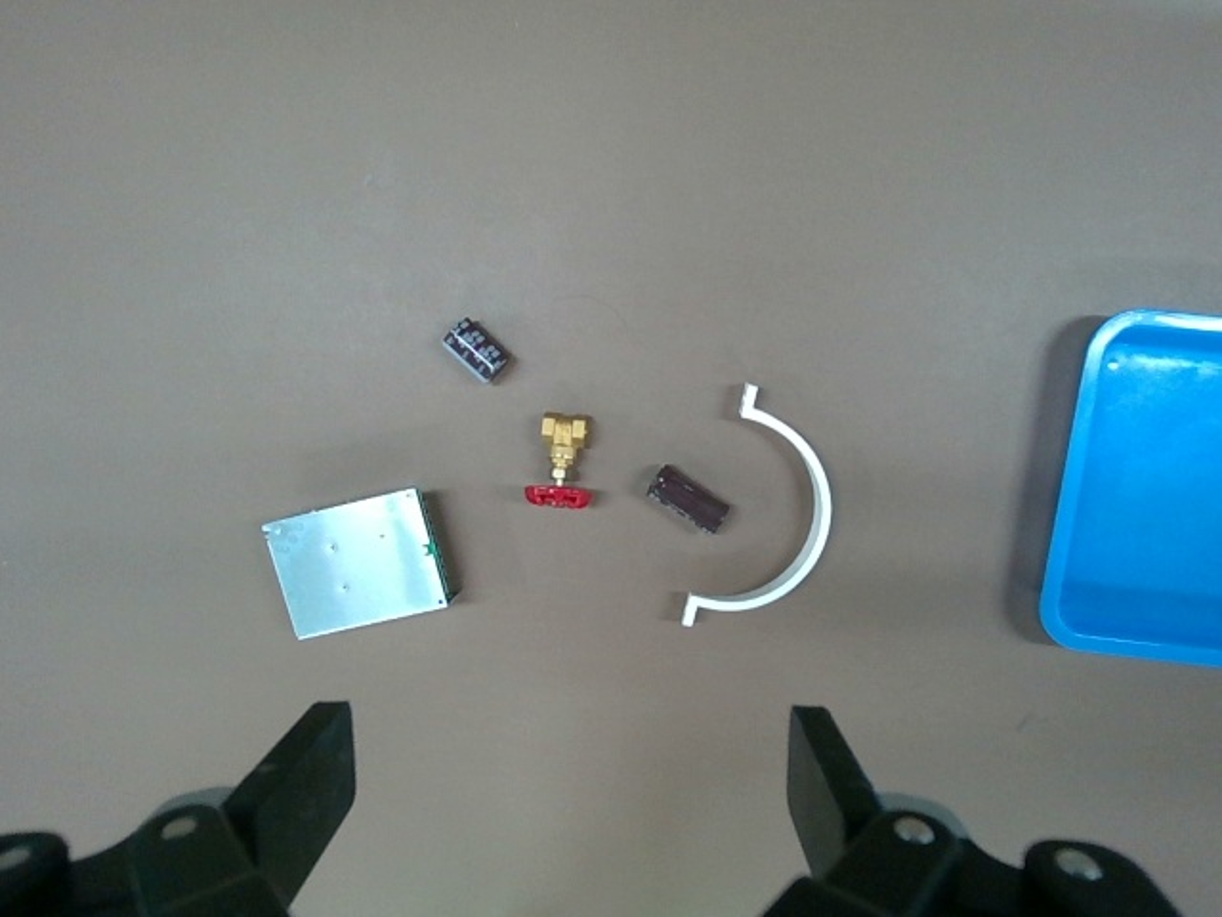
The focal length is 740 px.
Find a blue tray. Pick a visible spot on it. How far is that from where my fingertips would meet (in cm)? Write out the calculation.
Where the fingertips would meet: at (570, 746), depth ≈ 16.4 cm
Blue tray: at (1135, 558), depth ≈ 59.0 cm
Ahead = object depth - fingertip depth = 59.0 - 16.4 = 42.6 cm
Right of the fingertips ≈ 42.7 cm
Down from the fingertips ≈ 1.2 cm
Straight-line distance = sqrt(ahead^2 + right^2 + down^2) = sqrt(42.6^2 + 42.7^2 + 1.2^2) = 60.3 cm
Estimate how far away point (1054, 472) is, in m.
0.587
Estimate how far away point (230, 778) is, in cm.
65.2
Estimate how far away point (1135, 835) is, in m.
0.621
